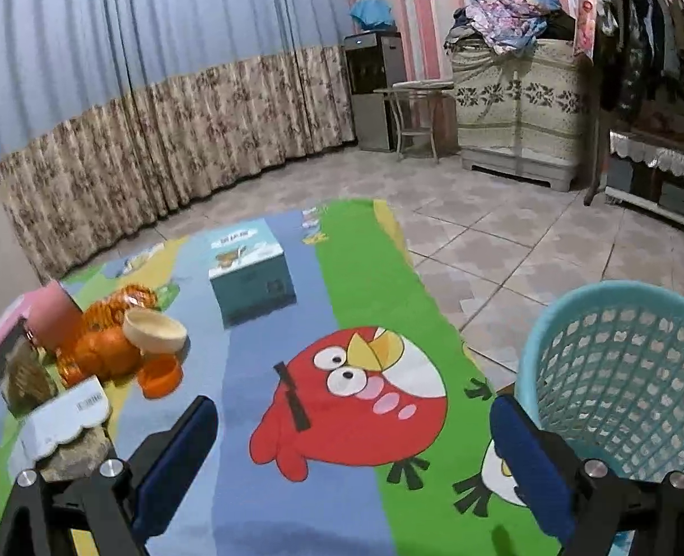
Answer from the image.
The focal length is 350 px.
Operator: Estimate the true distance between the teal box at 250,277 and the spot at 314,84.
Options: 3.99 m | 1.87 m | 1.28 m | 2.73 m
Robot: 2.73 m
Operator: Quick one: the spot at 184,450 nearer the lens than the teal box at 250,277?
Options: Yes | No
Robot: Yes
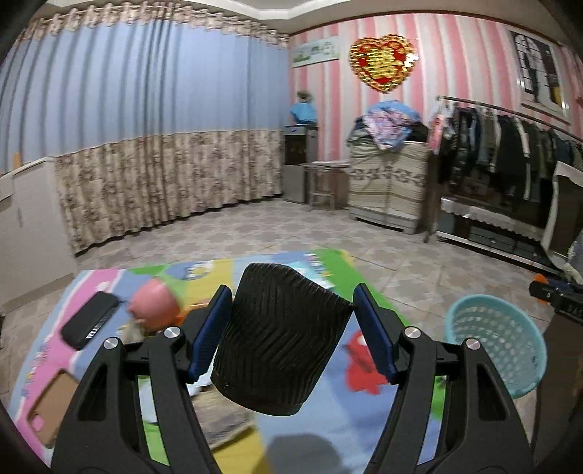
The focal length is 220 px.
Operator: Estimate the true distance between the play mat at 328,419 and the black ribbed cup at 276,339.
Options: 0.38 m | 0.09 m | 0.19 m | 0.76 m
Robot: 0.19 m
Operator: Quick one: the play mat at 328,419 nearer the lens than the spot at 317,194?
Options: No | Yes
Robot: Yes
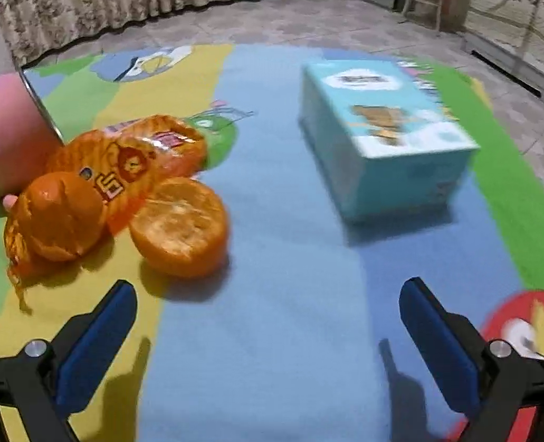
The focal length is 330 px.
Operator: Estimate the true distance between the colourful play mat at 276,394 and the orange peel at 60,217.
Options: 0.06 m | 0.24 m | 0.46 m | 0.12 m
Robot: 0.12 m
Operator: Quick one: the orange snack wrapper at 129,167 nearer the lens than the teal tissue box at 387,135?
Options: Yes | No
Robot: No
